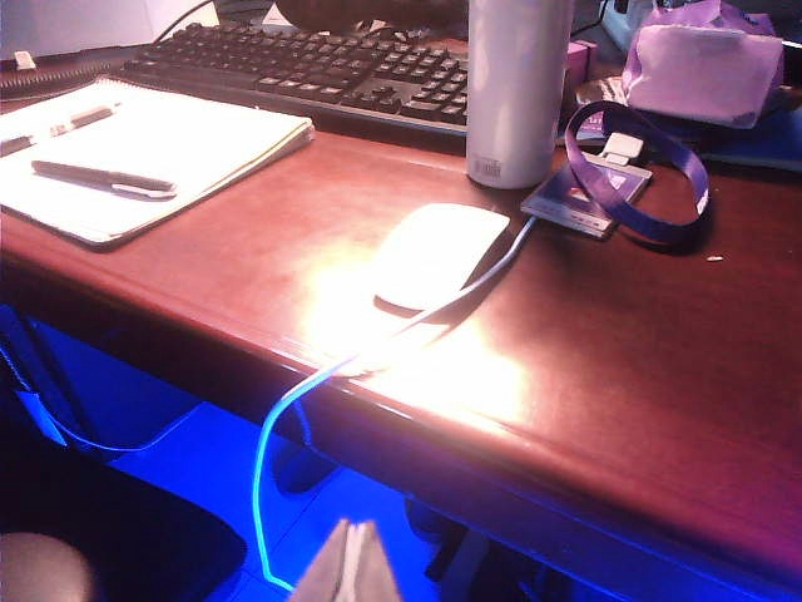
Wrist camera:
| forward gap from the fingertips along the gripper's axis to the pen @ (x=104, y=179) | 353 millimeters |
| side offset from the fingertips to the pen @ (x=104, y=179) | left 225 millimeters |
